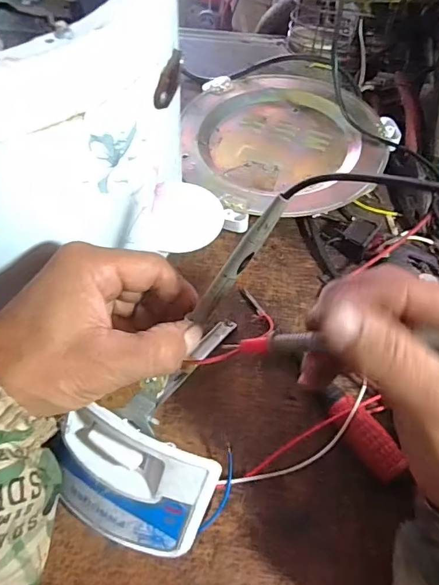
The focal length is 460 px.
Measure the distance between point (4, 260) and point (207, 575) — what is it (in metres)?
0.213

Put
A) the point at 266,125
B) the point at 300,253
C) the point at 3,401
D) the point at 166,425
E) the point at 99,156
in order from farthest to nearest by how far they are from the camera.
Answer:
the point at 266,125, the point at 300,253, the point at 166,425, the point at 99,156, the point at 3,401

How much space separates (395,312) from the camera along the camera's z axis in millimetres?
200

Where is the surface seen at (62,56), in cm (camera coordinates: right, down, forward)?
(-7.1, -10.7, 20.0)

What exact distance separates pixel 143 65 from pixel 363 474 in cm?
27.3

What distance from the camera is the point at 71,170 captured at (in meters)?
0.238

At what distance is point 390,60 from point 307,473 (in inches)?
19.29

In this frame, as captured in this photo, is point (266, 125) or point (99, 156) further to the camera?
point (266, 125)

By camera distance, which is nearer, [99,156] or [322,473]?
[99,156]

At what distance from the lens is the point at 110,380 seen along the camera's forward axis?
0.747ft

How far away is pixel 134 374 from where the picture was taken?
0.229 m

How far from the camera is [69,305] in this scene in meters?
0.230

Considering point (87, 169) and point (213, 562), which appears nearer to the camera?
point (87, 169)

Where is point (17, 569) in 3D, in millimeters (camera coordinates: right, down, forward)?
(-96, 130, 233)

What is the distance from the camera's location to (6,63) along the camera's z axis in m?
0.190

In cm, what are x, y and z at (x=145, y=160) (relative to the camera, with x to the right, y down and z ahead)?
(-4.6, -8.2, 28.0)

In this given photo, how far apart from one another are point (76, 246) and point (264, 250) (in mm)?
199

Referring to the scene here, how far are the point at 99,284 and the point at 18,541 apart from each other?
126 mm

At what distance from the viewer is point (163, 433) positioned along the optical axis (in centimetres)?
31.7

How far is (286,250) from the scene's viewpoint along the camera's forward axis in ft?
1.321

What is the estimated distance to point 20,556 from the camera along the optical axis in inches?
9.18

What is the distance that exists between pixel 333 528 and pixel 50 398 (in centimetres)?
18.5

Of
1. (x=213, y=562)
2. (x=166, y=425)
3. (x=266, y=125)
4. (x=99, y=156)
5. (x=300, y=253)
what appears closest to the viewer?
(x=99, y=156)
